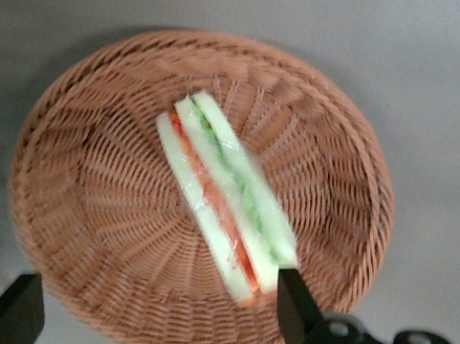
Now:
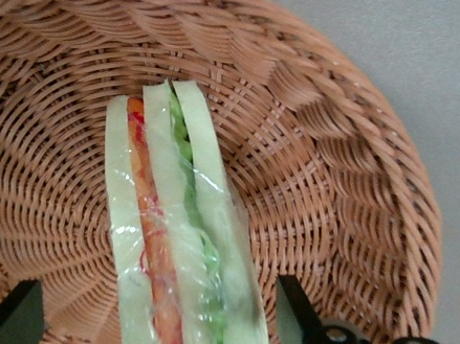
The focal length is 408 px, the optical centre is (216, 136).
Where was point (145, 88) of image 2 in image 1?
[175, 105]
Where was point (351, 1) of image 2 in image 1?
[285, 15]
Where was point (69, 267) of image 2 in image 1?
[156, 238]
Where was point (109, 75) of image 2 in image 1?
[150, 103]
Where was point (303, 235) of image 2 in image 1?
[302, 170]
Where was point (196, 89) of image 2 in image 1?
[206, 96]
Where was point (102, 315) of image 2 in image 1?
[187, 267]
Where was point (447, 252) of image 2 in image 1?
[403, 155]
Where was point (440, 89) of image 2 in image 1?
[358, 51]
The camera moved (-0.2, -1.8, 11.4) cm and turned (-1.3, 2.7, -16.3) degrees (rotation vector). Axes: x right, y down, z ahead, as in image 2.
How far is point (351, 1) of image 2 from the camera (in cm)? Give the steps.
Match in image 1: (285, 15)
Lens distortion: small
Corrected for the turn = (285, 15) rotated by (1.3, -2.7, 16.3) degrees = (298, 28)
Shift in x = 298 - 351 = -53 px
Pixels from centre = 298 - 216 = 82 px
Depth = (focal length * move right - pixels from centre * move ahead) / shift = (408 * (-0.2) - 82 * 11.4) / (-53) = (-81.6 - 934.8) / (-53) = -1016.4 / (-53) = 19.2 cm
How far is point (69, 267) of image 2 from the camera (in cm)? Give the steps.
Match in image 1: (156, 238)
Lens distortion: small
Corrected for the turn = (156, 238) rotated by (1.3, -2.7, 16.3) degrees = (112, 206)
Shift in y = 206 - 267 = -61 px
Pixels from centre = 206 - 136 = 70 px
Depth = (focal length * move down - pixels from centre * move ahead) / shift = (408 * (-1.8) - 70 * 11.4) / (-61) = (-734.4 - 798) / (-61) = -1532.4 / (-61) = 25.1 cm
